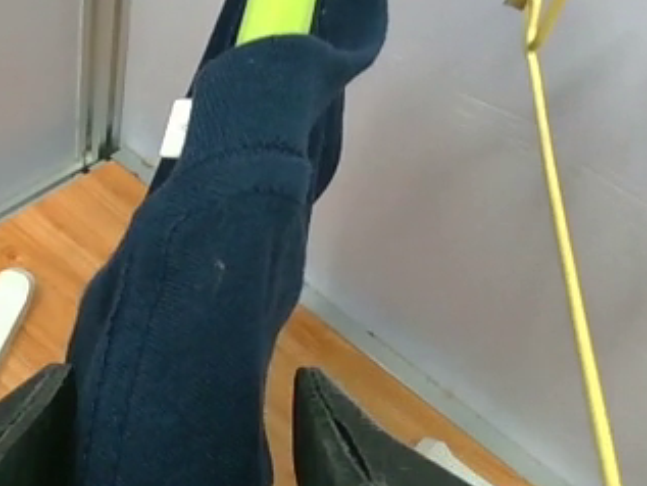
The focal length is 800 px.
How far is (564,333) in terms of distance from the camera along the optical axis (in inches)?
23.57

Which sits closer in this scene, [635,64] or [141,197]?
[635,64]

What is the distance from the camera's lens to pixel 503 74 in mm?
527

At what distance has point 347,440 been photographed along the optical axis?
0.105m

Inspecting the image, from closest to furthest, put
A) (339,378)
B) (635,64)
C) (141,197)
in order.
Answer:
(635,64) < (339,378) < (141,197)

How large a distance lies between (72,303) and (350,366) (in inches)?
9.36

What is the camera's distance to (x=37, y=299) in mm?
632

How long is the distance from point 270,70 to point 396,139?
0.473 metres

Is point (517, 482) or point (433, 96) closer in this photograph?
point (433, 96)

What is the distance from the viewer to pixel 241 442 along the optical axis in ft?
0.368

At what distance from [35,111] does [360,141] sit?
313 mm

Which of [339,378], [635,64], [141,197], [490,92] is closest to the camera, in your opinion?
[635,64]

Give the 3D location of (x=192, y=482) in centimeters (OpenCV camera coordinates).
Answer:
(-1.8, 3.3, 10.7)

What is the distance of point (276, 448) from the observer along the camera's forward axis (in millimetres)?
598

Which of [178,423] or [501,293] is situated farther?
[501,293]

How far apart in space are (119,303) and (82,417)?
0.70 inches

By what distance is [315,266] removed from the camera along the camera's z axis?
72.4 centimetres

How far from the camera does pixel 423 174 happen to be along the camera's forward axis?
1.976 feet

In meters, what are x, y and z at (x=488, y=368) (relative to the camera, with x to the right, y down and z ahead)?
(0.131, 0.102, 0.659)

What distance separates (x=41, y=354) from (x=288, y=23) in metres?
0.512

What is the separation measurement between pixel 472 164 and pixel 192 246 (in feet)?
1.563

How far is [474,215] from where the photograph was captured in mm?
594

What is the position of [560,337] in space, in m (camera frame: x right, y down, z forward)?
(0.170, 0.070, 0.602)
